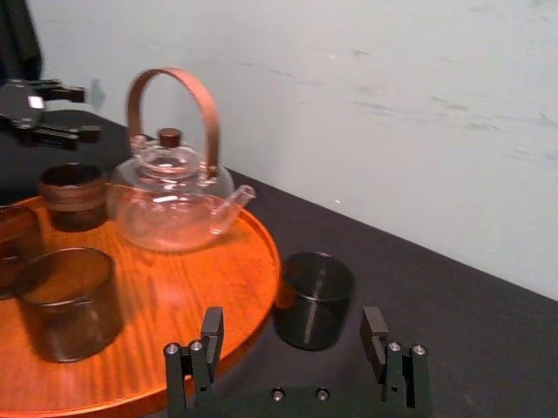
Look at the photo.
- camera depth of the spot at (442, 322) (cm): 33.7
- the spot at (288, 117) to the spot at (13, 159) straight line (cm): 45.7
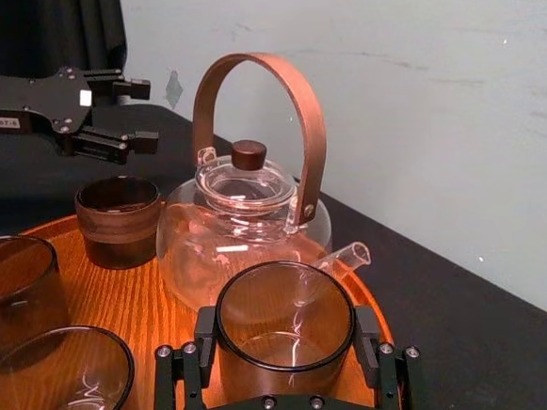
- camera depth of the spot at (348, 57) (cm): 43.7
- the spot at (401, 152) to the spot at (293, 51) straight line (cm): 20.9
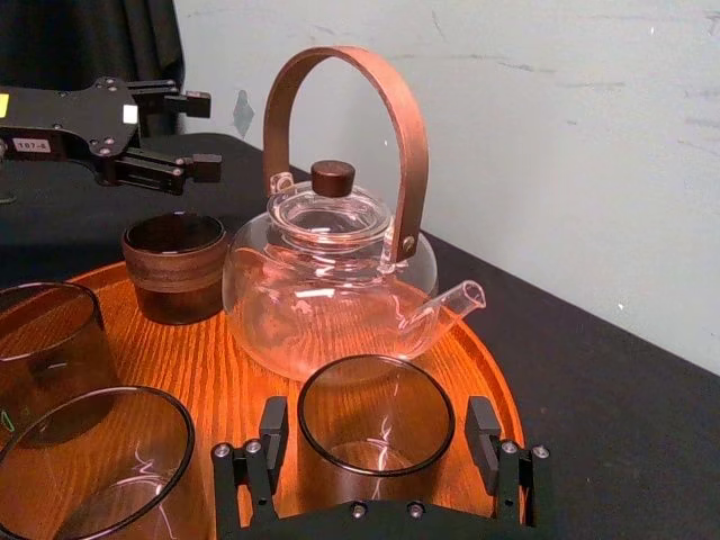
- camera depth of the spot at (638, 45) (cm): 30.6
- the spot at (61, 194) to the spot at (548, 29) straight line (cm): 54.4
